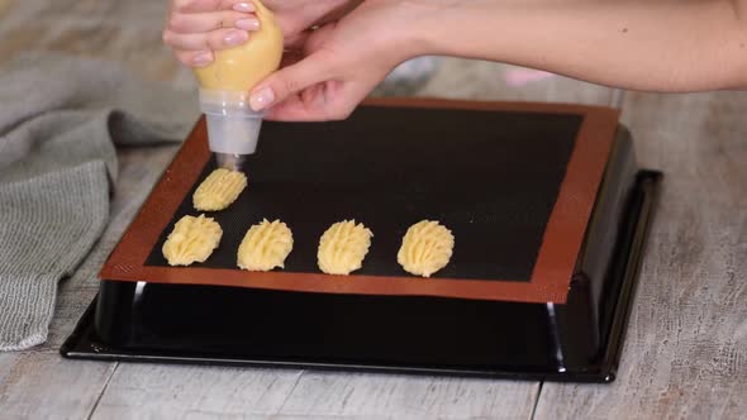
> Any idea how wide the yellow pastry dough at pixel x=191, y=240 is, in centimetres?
4 centimeters
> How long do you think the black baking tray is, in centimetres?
47 centimeters
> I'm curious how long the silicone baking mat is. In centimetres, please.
42 centimeters
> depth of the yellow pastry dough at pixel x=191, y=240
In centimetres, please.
150 centimeters
